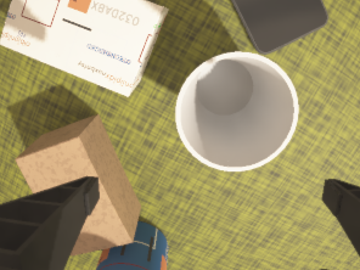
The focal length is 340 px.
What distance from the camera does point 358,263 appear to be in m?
0.359

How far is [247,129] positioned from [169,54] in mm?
91

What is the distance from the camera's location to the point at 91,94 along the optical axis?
0.295m

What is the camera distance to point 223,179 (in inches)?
12.60

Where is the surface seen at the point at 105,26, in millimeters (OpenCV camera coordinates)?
(-51, -73, 216)

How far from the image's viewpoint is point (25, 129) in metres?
0.308

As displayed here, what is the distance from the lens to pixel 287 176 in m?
0.318

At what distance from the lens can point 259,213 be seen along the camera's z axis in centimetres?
33.3

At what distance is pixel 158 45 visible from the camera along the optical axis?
279mm

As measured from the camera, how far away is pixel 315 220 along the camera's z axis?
0.336 meters

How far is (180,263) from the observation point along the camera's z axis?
14.07 inches

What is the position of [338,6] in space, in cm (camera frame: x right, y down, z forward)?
(14.1, -11.2, 26.1)

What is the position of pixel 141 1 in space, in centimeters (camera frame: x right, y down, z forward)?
(-2.6, -8.7, 21.0)
